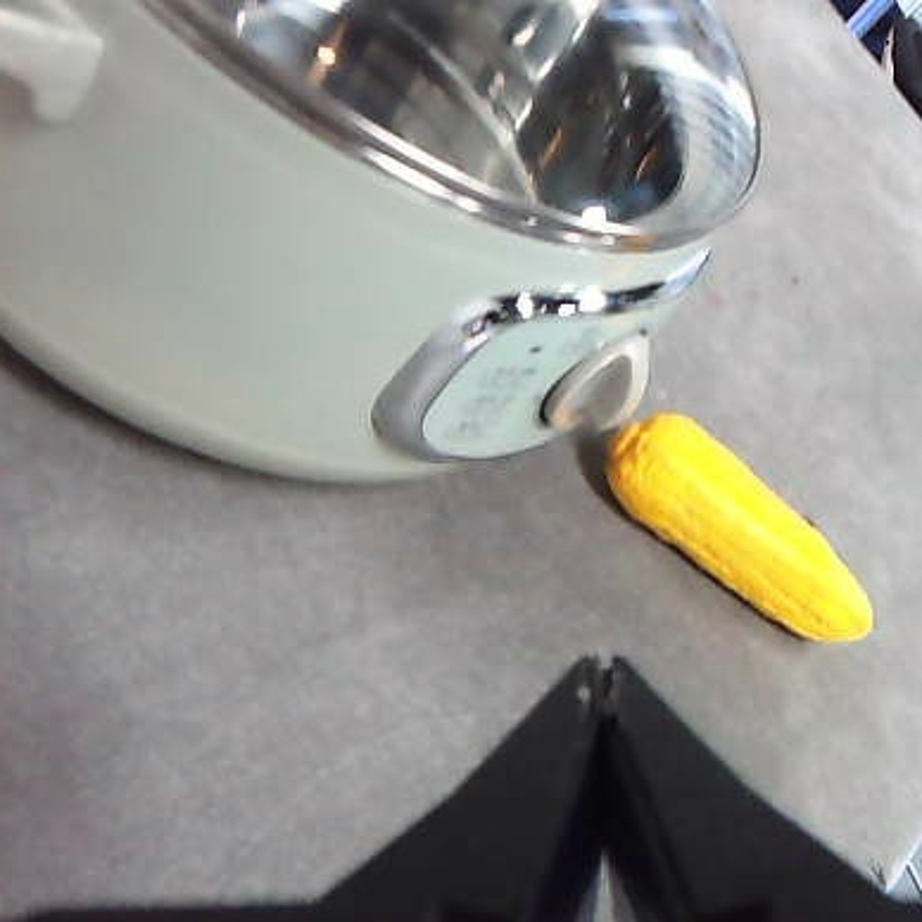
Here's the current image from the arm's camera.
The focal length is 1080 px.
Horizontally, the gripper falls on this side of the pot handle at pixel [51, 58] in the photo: right
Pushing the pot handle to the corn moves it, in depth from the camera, farther
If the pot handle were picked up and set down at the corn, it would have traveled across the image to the right.
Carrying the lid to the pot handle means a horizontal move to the left in the frame.
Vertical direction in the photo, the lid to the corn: down.
